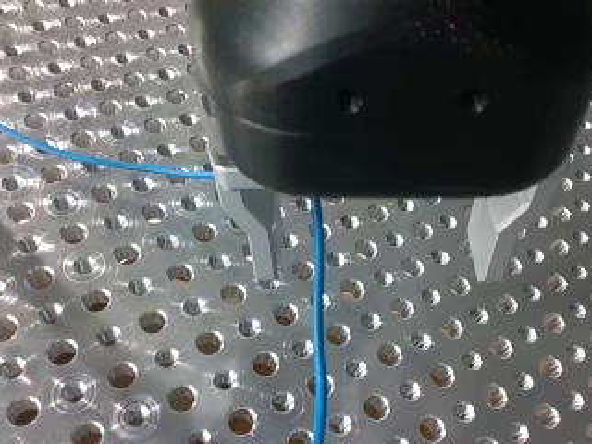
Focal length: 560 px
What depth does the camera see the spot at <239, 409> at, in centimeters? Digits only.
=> 18.0
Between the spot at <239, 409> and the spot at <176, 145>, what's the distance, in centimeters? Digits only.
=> 11.3
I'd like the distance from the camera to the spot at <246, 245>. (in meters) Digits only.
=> 0.217
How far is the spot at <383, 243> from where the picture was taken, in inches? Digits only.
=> 8.9
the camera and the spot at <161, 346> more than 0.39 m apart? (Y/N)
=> N.
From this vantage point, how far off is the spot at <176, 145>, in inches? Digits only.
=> 9.4
